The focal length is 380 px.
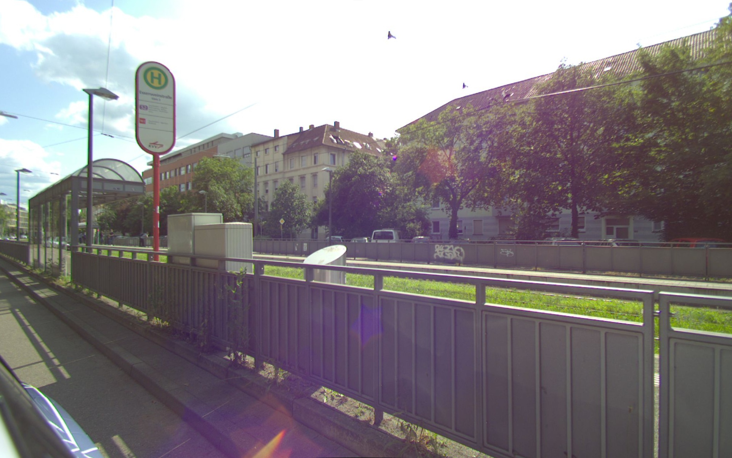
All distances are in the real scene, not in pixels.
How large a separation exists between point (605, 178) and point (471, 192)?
411 inches

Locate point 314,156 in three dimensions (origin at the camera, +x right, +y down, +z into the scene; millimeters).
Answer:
(-7442, -11170, 61357)

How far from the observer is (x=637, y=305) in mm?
7489

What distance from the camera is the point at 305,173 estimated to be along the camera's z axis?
204ft

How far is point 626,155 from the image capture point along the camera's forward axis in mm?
20797

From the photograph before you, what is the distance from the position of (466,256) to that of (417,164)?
668 inches

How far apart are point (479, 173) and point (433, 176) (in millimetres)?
3230

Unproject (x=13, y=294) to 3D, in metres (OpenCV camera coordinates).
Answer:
(-8.95, 1.68, 9.82)

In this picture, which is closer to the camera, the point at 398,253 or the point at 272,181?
the point at 398,253

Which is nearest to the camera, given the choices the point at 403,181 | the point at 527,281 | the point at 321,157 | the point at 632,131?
the point at 527,281

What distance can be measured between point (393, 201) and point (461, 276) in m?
24.3

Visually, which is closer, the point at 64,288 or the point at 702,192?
the point at 64,288

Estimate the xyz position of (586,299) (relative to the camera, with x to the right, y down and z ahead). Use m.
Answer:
(5.08, 1.55, 8.54)

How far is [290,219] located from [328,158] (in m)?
26.0

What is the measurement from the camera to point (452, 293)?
910 cm

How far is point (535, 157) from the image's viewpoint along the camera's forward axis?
72.9ft

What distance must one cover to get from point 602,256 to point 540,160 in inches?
462

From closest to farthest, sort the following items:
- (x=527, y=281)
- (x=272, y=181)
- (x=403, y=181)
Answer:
(x=527, y=281)
(x=403, y=181)
(x=272, y=181)

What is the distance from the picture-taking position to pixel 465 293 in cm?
945

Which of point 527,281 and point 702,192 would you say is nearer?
point 527,281

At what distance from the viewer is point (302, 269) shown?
1718 centimetres

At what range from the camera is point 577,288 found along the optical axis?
9663 mm

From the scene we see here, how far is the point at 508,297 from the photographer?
8.82 m
